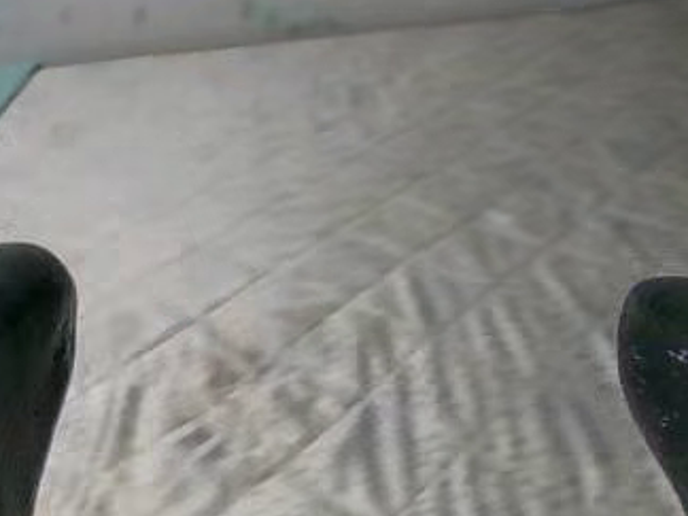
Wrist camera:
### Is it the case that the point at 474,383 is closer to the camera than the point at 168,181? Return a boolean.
True

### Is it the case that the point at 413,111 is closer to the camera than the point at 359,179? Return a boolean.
False

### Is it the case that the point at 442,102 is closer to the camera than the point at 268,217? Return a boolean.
False

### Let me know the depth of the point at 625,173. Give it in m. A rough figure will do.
Around 0.99 m

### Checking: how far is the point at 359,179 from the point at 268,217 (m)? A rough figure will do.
Around 0.13 m

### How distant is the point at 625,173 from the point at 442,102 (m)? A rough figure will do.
Around 0.30 m

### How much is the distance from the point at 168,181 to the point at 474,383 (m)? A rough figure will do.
Around 0.51 m

